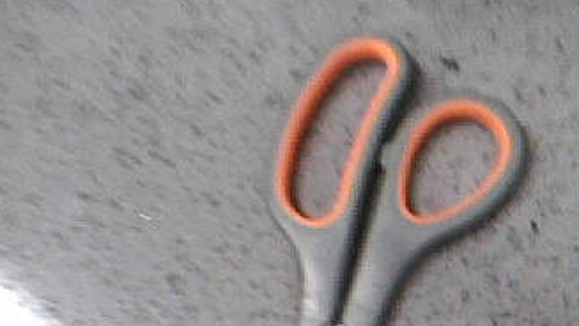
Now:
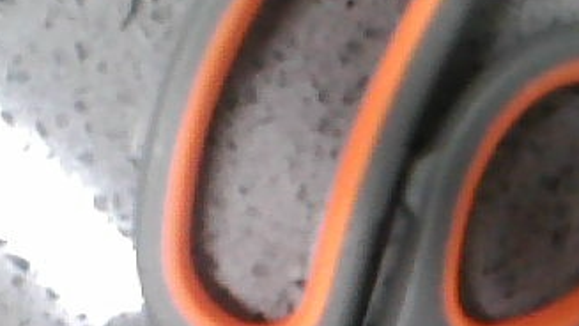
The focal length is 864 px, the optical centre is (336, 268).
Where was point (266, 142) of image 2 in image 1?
[323, 151]
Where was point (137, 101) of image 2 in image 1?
[268, 136]
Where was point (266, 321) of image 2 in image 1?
[320, 217]
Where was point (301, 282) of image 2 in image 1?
[335, 201]
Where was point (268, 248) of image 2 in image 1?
[322, 195]
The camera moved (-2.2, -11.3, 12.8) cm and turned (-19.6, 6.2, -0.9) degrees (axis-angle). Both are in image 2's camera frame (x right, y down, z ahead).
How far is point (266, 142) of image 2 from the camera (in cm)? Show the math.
Same point in image 1: (323, 151)
Lens distortion: small
Corrected for the turn = (323, 151) rotated by (19.6, -6.2, 0.9) degrees = (226, -182)
Parallax in y = -182 − 142 = -324 px
Pixels from centre = -182 − 268 = -450 px
Depth = (focal length × move down − pixels from centre × move ahead) / parallax = (864 × (-11.3) − (-450) × 12.8) / (-324) = (-9763.2 − (-5760)) / (-324) = -4003.2 / (-324) = 12.4 cm
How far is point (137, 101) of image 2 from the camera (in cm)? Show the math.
Same point in image 1: (268, 136)
Lens distortion: small
Corrected for the turn = (268, 136) rotated by (19.6, -6.2, 0.9) degrees = (162, -204)
Parallax in y = -204 − 101 = -305 px
Pixels from centre = -204 − 268 = -472 px
Depth = (focal length × move down − pixels from centre × move ahead) / parallax = (864 × (-11.3) − (-472) × 12.8) / (-305) = (-9763.2 − (-6041.6)) / (-305) = -3721.6 / (-305) = 12.2 cm
